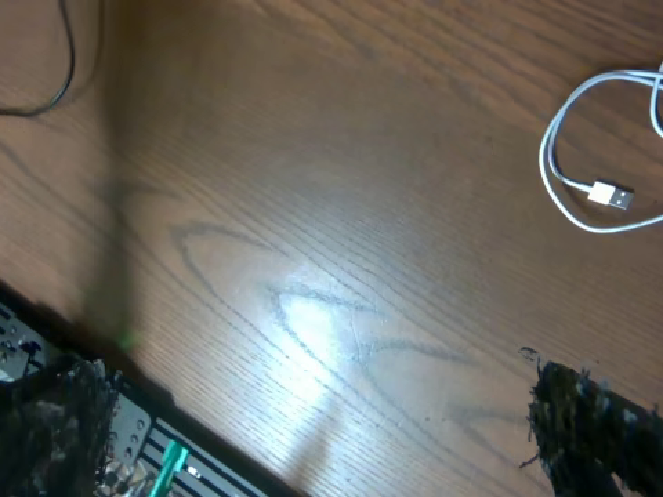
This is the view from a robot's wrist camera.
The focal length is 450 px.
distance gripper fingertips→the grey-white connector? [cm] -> 31.7
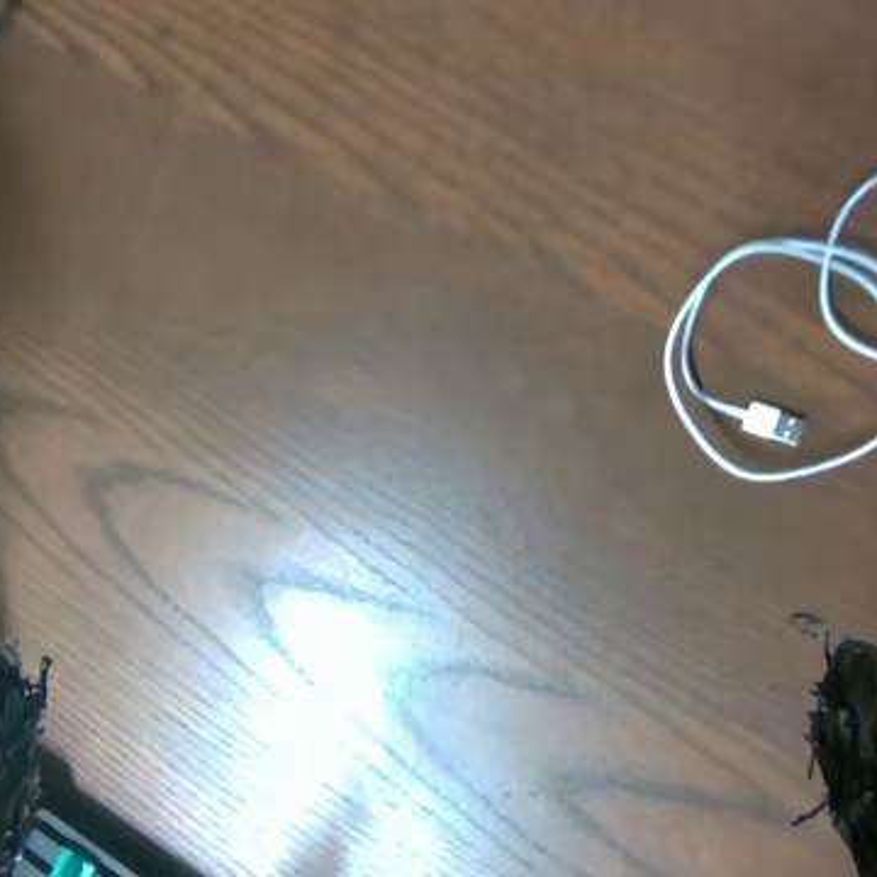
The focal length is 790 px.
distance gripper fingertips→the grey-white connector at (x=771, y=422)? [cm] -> 32.3
